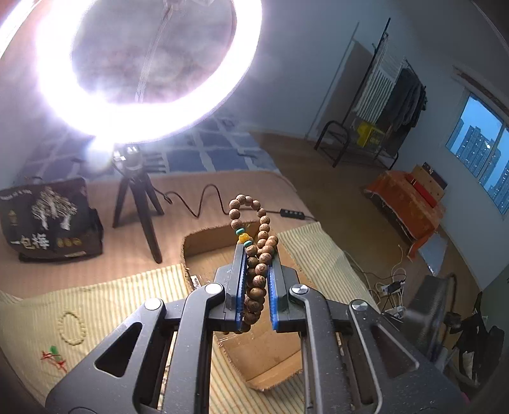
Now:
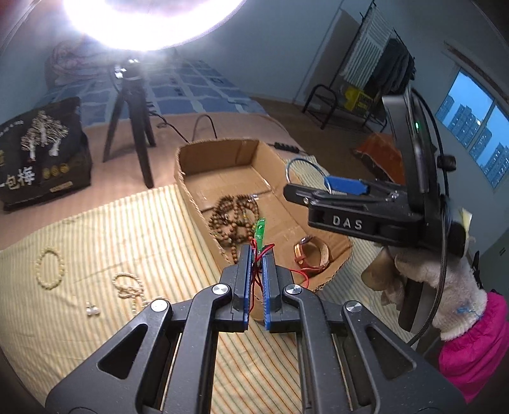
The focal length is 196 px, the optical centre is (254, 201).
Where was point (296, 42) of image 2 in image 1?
[309, 77]
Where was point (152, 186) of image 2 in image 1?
[160, 262]
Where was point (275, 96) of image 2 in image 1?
[287, 131]
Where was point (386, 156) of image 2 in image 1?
[395, 196]
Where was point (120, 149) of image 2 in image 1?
[130, 215]
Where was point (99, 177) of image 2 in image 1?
[111, 245]
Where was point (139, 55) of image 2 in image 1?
[137, 143]
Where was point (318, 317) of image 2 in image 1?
on the gripper
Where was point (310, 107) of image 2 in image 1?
[322, 142]
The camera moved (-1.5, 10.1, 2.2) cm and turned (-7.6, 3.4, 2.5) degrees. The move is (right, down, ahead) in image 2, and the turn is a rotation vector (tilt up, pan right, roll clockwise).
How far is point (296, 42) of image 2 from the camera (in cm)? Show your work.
In image 1: (309, 77)
Lens distortion: too large to triangulate
Estimated depth ≈ 136.9 cm
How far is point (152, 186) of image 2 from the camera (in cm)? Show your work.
In image 1: (160, 262)
Lens distortion: too large to triangulate
Estimated depth ≈ 29.2 cm
